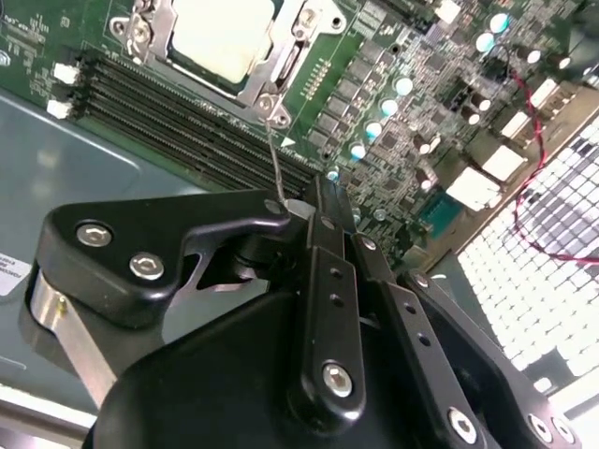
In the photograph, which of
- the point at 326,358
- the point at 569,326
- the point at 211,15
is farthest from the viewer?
the point at 211,15

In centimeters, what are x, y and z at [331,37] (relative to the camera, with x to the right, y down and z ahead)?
(1.7, -9.2, 18.4)

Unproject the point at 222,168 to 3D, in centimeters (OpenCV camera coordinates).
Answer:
(-4.5, -3.2, 22.2)

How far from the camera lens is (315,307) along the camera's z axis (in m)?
0.077

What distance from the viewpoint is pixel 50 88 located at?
20.4 cm

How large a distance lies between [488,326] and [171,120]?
0.192 meters

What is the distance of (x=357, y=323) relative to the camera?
3.09 inches

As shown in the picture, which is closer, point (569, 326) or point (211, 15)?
point (569, 326)

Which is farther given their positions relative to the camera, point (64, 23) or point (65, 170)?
point (65, 170)

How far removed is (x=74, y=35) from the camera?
189mm

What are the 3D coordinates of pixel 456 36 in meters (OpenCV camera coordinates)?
(0.077, -0.091, 0.180)

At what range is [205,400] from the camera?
0.185ft

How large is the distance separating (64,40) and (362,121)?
0.162 metres

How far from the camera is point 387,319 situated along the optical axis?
0.289 feet

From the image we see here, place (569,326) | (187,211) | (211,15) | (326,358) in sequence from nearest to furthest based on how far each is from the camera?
(326,358) → (187,211) → (569,326) → (211,15)

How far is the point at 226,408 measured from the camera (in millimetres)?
57

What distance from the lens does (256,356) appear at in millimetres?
68

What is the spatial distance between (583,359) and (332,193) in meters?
0.103

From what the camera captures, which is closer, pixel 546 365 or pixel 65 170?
pixel 546 365

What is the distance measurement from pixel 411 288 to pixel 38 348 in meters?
0.097

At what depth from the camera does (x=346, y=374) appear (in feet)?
0.212

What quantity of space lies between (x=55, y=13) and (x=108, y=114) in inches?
2.05

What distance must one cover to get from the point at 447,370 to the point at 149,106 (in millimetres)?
196
